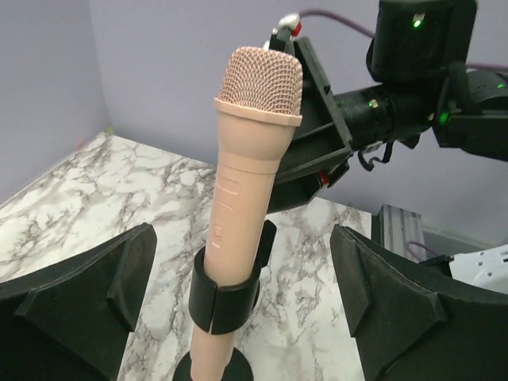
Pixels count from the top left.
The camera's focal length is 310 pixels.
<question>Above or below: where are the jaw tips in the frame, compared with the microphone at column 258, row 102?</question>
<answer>below</answer>
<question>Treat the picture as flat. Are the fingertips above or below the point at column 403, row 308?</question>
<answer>above</answer>
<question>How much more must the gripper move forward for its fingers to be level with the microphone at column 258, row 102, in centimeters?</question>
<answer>5.1</answer>
